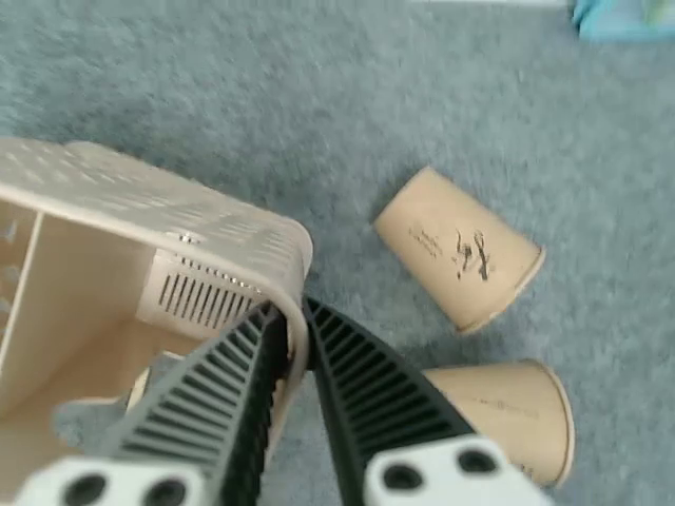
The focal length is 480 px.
Prompt: the camera and point (347, 164) more than 0.6 m apart?
Response: No

Prompt: Check whether the distance from the camera to point (623, 219) exceeds 0.2 m.
Response: Yes

Prompt: depth from camera for point (479, 310)
(Unit: metres)
Response: 0.259 m

Prompt: Pick the farther one: point (112, 473) or point (507, 81).
Response: Point (507, 81)

Prompt: For this image, is point (91, 66) less than 0.4 m away from the camera?
Response: Yes

Prompt: In this photo, does point (371, 383) lie less than 0.2 m from the point the shot was taken from?
Response: Yes

